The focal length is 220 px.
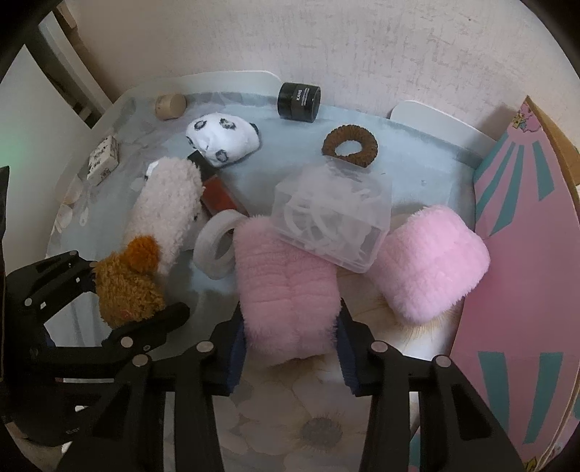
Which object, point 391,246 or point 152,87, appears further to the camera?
point 152,87

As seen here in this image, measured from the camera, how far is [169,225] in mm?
104

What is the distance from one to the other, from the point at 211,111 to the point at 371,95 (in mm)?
162

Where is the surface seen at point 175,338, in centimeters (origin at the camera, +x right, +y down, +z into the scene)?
(-7.7, 6.3, 12.7)

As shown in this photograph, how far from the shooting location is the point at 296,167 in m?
0.16

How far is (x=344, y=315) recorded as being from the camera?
3.95 inches

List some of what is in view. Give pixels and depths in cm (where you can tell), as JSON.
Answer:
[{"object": "black jar", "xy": [299, 101], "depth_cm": 15.6}, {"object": "tape roll", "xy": [214, 245], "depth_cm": 11.4}, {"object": "brown hair tie", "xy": [349, 145]}, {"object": "pink carton", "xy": [526, 254]}, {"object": "clear plastic box", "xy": [334, 214]}, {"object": "pink fluffy sock", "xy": [286, 275], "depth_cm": 10.7}]

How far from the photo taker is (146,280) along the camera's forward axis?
95mm

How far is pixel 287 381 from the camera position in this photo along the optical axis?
0.11 m

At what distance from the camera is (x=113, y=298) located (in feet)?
0.28

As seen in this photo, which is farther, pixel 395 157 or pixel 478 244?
pixel 395 157

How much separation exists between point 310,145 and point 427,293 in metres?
0.14

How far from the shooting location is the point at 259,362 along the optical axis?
0.11m

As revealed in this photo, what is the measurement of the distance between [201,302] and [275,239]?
68 millimetres

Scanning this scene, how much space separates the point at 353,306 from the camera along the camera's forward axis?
124mm

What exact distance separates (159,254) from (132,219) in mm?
29

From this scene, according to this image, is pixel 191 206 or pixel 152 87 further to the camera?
pixel 152 87

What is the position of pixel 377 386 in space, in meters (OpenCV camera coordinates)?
(0.030, 0.049, 0.062)
